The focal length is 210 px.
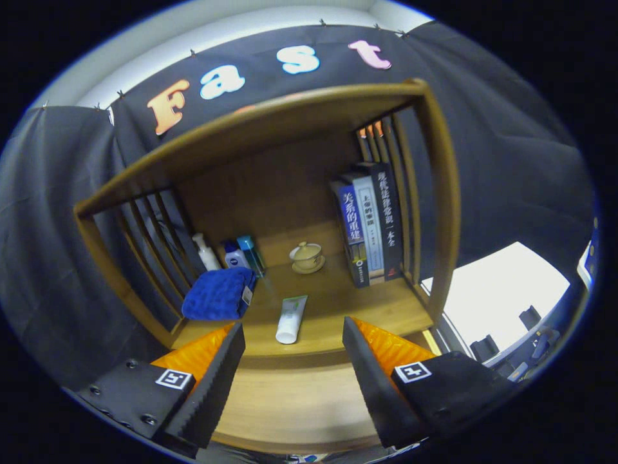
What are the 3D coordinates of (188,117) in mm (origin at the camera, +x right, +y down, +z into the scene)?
(-645, -748, 868)

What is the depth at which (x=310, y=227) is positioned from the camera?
0.575m

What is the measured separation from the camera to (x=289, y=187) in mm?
528

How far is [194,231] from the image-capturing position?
0.599 metres

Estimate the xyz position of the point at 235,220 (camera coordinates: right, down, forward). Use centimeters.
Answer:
(-20.8, -4.0, 57.1)

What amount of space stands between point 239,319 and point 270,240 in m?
0.269

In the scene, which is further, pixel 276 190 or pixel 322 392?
pixel 276 190

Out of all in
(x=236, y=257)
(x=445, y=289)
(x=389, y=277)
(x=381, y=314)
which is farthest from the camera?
(x=236, y=257)

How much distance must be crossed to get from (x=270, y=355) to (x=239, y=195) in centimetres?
44.7

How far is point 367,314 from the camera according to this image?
357 mm

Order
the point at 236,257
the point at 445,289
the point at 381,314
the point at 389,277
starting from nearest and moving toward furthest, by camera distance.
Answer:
the point at 445,289, the point at 381,314, the point at 389,277, the point at 236,257

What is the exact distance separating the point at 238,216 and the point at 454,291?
2.168 feet

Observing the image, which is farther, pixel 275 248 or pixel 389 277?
pixel 275 248

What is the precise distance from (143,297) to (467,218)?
1.882 meters

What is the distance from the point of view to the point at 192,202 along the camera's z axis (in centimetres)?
55.2

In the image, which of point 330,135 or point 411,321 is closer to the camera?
point 411,321

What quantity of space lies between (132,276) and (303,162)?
1.054 metres

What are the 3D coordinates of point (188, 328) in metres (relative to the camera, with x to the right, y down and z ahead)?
(-0.300, 0.282, 0.418)

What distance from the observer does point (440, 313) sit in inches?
10.71

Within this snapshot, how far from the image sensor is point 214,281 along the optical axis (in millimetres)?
522

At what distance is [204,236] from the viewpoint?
603 millimetres

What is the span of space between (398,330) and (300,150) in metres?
0.489

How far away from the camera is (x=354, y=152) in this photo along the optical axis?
486mm
